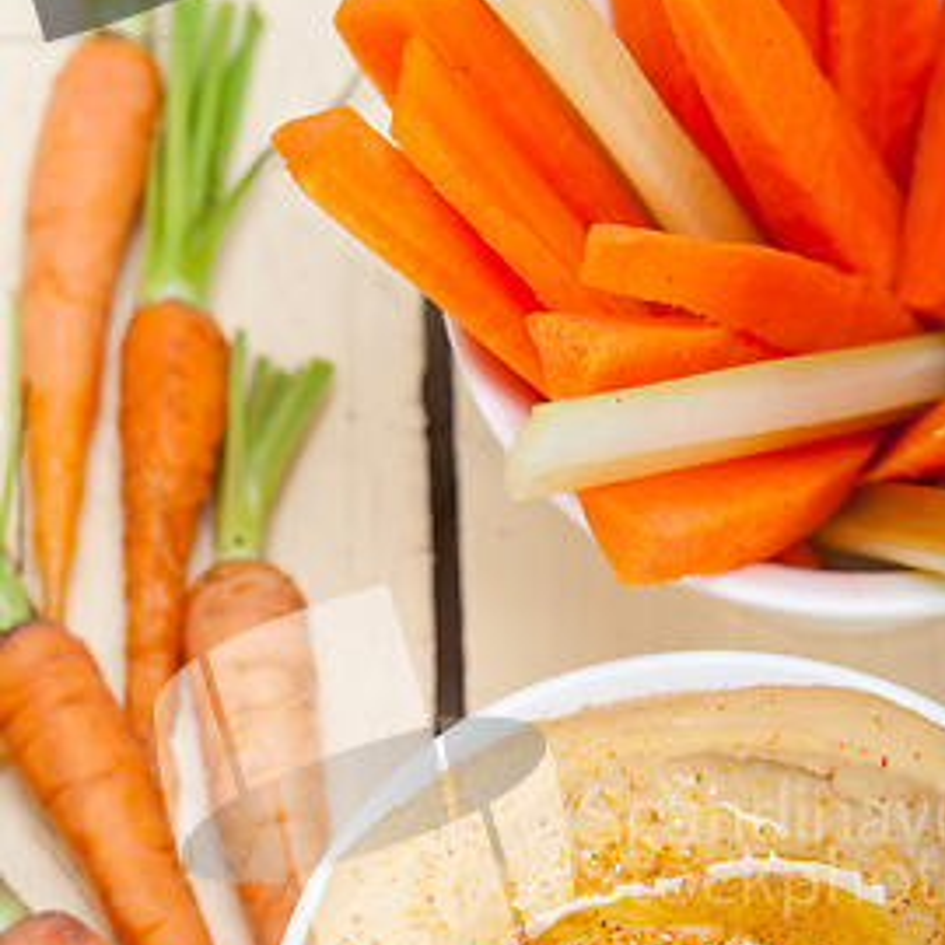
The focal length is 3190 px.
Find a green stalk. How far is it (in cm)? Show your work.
Location: (197, 148)
Opposite edges: (176, 299), (218, 5)
Size in pixels = √((218 − 176)² + (299 − 5)²) = 297 px
Physical size ≈ 5.0 cm
Distance = focal length × physical size / size in pixels = 3190 × 5.0 / 297 = 53.7 cm
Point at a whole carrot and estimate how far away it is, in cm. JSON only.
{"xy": [176, 341], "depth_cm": 51.8}
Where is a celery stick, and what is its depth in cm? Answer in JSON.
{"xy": [726, 414], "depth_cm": 44.7}
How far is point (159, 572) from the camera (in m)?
0.512
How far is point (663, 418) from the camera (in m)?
0.443
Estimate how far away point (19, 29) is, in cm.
54.8
